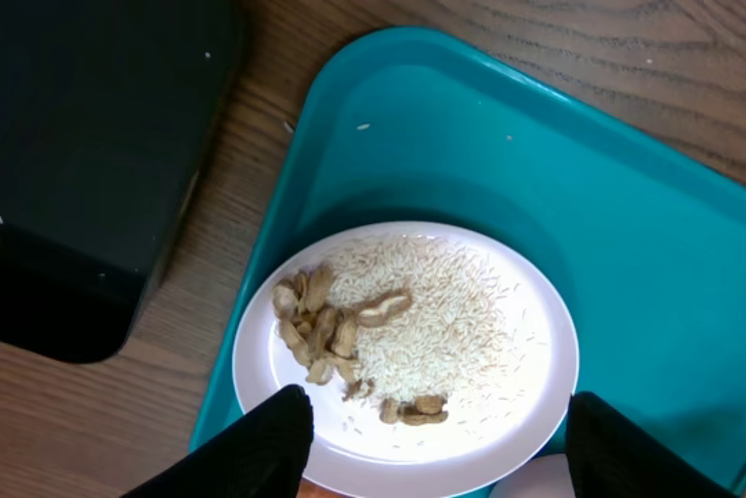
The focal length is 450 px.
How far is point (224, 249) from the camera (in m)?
0.231
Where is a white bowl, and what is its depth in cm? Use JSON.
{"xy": [381, 461], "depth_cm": 28.4}
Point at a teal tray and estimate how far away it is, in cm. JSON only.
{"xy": [720, 295], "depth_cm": 25.7}
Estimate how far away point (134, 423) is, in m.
0.271
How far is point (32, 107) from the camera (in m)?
0.196
